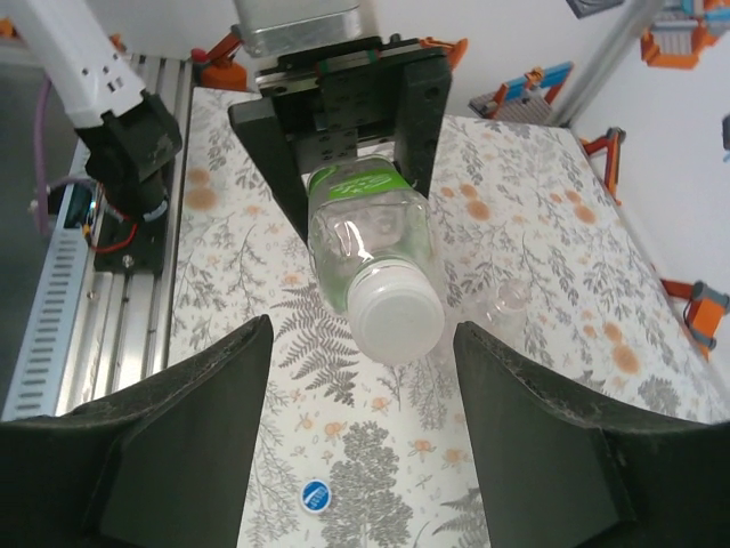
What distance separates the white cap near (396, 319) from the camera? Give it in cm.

15.1 cm

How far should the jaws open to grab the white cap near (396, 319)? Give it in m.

0.031 m

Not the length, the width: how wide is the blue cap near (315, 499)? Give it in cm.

2.6 cm

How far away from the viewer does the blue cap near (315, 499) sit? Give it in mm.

408 mm

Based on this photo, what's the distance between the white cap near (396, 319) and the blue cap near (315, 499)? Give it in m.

0.326 m

